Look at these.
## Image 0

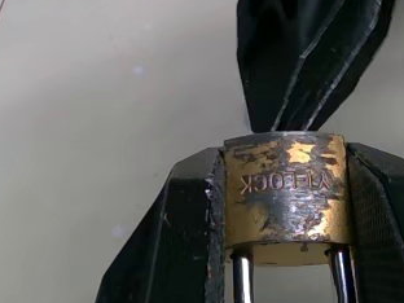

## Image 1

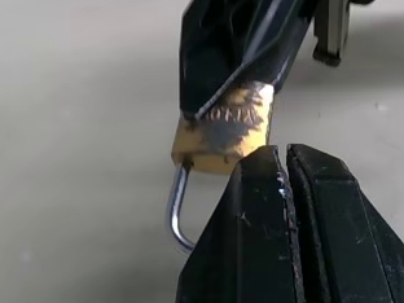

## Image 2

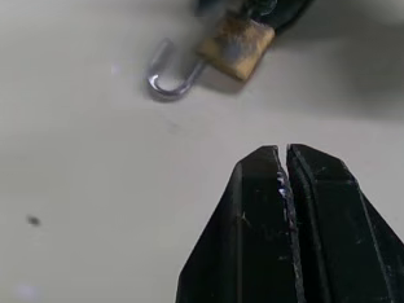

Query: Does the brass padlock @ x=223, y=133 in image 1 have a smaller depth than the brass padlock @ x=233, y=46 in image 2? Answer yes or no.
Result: Yes
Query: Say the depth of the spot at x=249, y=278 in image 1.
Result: 0.06 meters
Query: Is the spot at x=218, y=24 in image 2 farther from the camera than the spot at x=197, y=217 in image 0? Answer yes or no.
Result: Yes
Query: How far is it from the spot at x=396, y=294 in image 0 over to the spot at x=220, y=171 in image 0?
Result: 0.04 meters
